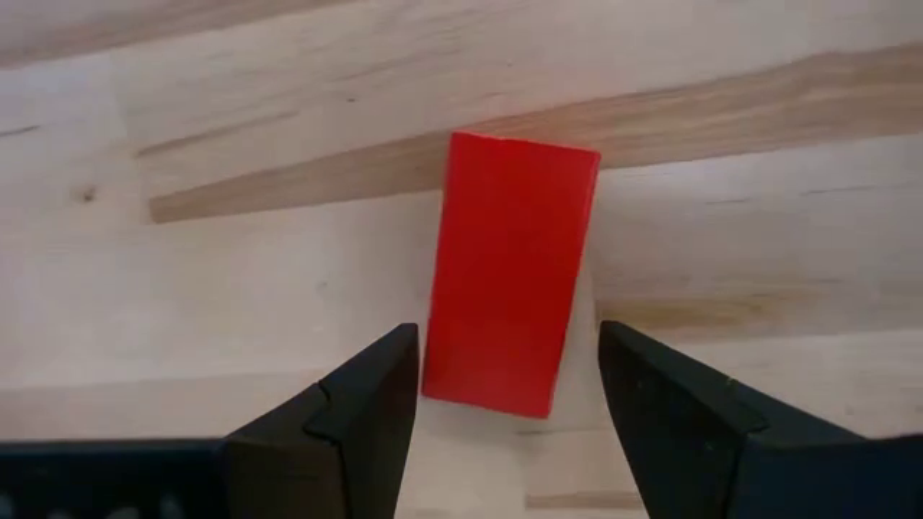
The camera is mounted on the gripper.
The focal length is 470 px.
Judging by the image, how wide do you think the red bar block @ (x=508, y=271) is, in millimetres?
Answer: approximately 30 millimetres
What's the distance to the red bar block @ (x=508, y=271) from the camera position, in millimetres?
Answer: approximately 101 millimetres
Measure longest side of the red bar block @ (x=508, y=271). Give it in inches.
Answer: approximately 2.4 inches
